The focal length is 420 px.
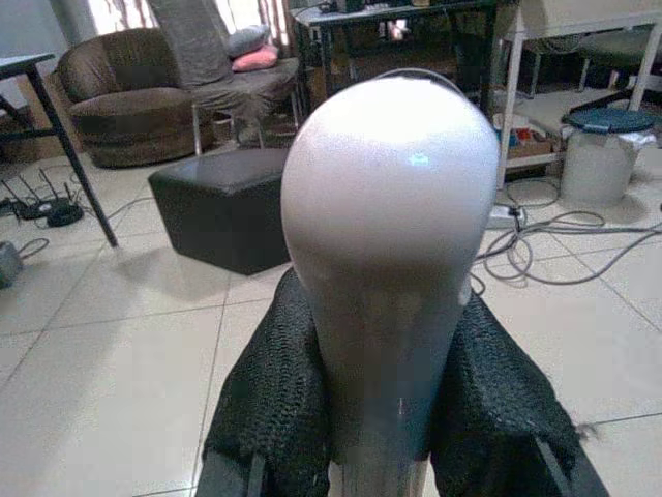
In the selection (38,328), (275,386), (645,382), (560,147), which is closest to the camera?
(275,386)

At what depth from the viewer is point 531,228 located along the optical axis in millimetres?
1308

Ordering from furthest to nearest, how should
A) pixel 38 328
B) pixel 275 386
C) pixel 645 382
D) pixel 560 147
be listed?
1. pixel 560 147
2. pixel 38 328
3. pixel 645 382
4. pixel 275 386

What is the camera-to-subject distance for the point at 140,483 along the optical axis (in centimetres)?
75.4

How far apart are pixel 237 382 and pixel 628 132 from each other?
4.911 feet

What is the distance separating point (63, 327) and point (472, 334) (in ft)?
4.287

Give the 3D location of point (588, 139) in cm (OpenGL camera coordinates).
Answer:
(77.2, 33.6, -128.1)

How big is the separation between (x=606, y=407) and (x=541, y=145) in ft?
3.273

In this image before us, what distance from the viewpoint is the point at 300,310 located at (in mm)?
67

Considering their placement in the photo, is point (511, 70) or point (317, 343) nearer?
point (317, 343)

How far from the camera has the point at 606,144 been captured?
1.251 metres

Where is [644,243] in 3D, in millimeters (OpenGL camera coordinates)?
(869, 15, -1176)

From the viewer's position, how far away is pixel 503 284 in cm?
109.9

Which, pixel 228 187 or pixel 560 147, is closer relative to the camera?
pixel 228 187

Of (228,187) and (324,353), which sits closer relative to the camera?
(324,353)

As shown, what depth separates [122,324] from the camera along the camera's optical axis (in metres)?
1.107

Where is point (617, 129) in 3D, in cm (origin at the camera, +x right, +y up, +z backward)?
(82.3, 34.9, -122.4)

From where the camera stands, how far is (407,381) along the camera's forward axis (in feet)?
0.190

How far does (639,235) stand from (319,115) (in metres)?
1.448

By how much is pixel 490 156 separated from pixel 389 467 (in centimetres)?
5.5

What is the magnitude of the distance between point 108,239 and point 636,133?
1.716 meters

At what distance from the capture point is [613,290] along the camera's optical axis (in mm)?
1038

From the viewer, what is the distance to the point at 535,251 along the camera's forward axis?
1.206 metres
